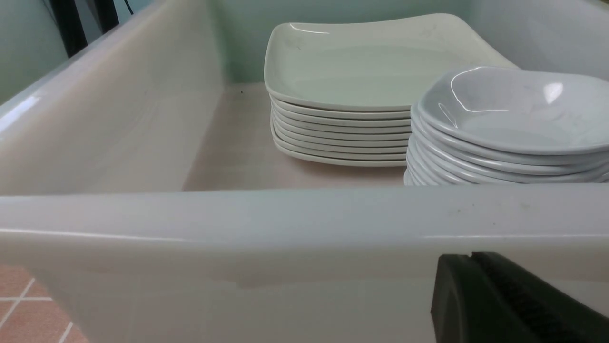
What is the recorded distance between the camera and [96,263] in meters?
0.13

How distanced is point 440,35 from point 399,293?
1.561 feet

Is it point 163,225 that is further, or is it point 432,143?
point 432,143

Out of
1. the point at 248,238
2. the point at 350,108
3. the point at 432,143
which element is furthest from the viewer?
the point at 350,108

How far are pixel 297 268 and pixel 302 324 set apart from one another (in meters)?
0.04

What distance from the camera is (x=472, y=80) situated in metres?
0.30

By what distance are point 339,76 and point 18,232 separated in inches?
15.64

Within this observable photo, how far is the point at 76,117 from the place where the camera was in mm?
246

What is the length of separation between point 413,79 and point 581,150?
26.1 centimetres

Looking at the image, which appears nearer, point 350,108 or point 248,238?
point 248,238

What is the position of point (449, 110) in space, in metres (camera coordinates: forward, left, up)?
(0.285, -0.095, 0.044)

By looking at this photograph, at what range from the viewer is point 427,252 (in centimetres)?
11.8

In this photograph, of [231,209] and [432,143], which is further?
[432,143]

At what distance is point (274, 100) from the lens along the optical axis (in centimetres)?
38.4

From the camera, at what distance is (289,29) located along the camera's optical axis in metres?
0.53

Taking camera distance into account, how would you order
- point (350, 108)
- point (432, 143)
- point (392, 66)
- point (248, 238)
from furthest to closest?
1. point (392, 66)
2. point (350, 108)
3. point (432, 143)
4. point (248, 238)

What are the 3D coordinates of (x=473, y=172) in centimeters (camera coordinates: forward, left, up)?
(24.9, -9.7, 0.2)

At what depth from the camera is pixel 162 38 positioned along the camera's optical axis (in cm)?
38.2

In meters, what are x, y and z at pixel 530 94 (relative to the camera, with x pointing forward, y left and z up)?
(0.301, -0.156, 0.057)

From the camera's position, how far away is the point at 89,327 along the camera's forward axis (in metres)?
0.19

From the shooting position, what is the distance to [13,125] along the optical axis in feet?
0.67
